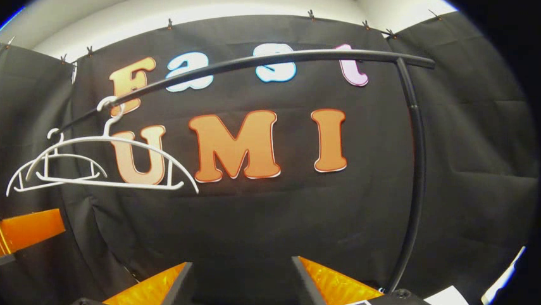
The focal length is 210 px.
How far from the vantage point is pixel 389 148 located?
965 mm

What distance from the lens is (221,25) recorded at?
3.063 ft

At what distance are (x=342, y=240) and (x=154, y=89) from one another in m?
1.021

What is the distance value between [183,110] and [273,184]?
0.556 metres

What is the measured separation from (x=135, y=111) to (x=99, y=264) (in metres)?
0.957

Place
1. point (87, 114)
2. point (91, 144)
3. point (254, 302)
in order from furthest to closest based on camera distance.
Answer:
point (254, 302) > point (91, 144) > point (87, 114)

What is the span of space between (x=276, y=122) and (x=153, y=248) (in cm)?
95.3

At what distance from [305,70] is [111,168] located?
1107 millimetres

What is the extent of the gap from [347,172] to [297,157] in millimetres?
264

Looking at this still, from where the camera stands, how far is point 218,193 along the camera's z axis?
0.843m

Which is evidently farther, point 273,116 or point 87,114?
point 273,116

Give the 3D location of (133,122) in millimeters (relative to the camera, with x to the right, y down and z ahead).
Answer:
(-644, -186, 811)

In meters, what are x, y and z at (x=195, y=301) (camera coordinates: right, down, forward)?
(-0.412, 1.011, 0.848)

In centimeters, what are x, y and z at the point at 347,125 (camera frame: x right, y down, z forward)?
(37.6, -15.6, 93.9)

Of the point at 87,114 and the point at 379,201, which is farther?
the point at 379,201

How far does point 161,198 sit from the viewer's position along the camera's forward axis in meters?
0.829

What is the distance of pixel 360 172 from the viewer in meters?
0.925

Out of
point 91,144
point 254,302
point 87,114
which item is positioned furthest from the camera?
point 254,302

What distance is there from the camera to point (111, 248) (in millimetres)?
752

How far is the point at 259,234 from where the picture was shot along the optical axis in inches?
33.74

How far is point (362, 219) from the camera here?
0.904 meters

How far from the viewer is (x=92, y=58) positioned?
76.2 centimetres
